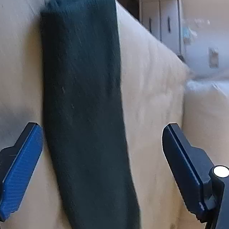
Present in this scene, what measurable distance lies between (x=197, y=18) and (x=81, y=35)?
6.712 feet

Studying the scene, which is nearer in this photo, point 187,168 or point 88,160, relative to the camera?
point 187,168

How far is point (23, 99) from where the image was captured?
12.1cm

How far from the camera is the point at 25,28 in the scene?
0.375 feet

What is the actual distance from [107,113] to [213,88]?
1079 millimetres

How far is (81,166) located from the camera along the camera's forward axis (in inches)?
6.94

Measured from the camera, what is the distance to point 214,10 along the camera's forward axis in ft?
5.82

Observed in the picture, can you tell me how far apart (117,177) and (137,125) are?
147 mm

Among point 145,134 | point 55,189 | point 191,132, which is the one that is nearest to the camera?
point 55,189

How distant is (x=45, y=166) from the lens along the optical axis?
0.15 meters

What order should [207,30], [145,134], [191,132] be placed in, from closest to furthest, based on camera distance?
[145,134] < [191,132] < [207,30]

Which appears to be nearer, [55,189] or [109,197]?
[55,189]

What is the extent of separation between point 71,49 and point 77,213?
13.6 cm

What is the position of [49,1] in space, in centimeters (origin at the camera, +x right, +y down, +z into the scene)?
(-4.2, -7.3, 12.8)

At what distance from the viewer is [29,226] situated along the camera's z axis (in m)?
0.13

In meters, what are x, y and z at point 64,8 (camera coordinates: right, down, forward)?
(-0.032, -0.068, 0.131)

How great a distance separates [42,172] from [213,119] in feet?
3.80

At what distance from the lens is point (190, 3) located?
1793 millimetres

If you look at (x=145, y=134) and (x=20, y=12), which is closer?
(x=20, y=12)

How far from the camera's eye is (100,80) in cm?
18.2

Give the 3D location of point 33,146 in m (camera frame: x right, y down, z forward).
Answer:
(-0.039, 0.016, 0.103)

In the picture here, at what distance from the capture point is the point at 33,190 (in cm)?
13.7

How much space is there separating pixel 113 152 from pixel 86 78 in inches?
3.57
